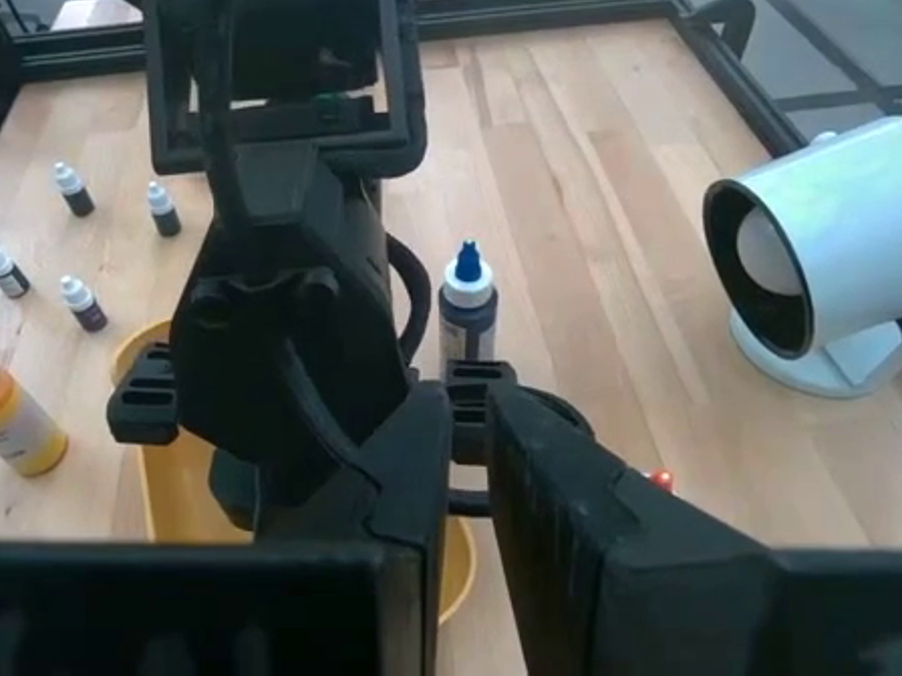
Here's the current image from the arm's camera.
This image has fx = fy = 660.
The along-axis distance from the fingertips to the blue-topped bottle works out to 248 mm.
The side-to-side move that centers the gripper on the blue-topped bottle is 24 mm to the right.
